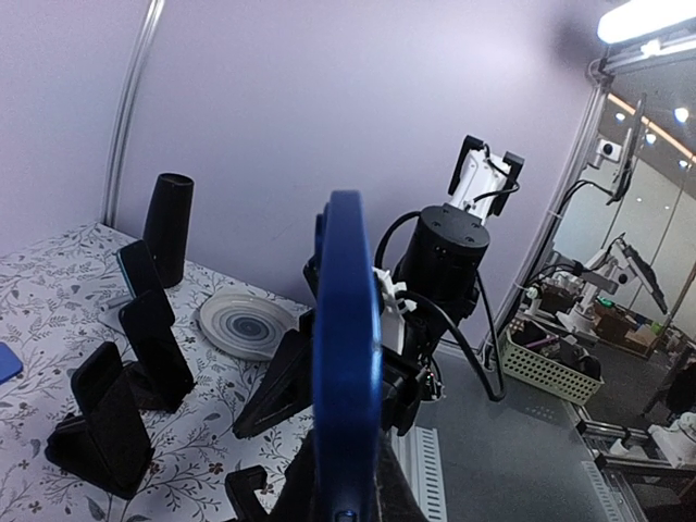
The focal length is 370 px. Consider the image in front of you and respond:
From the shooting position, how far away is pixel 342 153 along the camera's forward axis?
0.754 meters

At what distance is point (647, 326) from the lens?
3533mm

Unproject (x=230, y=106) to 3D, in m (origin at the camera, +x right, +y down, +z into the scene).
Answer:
(-0.253, -0.331, 0.749)

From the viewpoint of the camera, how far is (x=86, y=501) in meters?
0.253

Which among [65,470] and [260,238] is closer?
[65,470]

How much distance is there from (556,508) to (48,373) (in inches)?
30.38

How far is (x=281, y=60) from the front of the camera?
0.706 metres

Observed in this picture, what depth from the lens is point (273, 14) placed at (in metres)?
0.675

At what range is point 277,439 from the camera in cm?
44.3

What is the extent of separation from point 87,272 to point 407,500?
0.758 m

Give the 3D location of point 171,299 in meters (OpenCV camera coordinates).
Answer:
(-0.328, 0.083, 0.648)

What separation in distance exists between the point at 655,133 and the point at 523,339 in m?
3.994

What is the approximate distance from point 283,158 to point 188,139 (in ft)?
0.784

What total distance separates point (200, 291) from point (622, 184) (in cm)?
86.3

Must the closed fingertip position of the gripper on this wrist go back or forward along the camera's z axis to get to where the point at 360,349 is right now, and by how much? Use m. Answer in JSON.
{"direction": "back", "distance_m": 0.040}

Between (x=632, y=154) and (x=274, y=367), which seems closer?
(x=274, y=367)

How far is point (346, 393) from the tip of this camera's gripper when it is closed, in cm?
5.3

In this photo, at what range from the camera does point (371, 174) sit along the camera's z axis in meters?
0.761

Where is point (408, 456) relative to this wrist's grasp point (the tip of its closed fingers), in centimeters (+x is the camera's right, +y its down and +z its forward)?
(9.2, 23.9, 38.6)

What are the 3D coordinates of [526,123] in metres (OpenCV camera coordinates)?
(0.383, -0.278, 0.682)

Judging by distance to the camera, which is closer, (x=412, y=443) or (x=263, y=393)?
(x=263, y=393)

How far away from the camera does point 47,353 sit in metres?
0.397

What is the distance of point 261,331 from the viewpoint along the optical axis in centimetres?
64.8

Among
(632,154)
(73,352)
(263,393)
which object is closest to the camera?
(263,393)

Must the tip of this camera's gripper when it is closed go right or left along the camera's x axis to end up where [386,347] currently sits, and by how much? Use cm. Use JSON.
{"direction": "right", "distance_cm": 2.8}

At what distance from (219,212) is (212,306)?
26.3 centimetres

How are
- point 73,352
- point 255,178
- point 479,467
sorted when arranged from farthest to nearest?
point 255,178, point 479,467, point 73,352
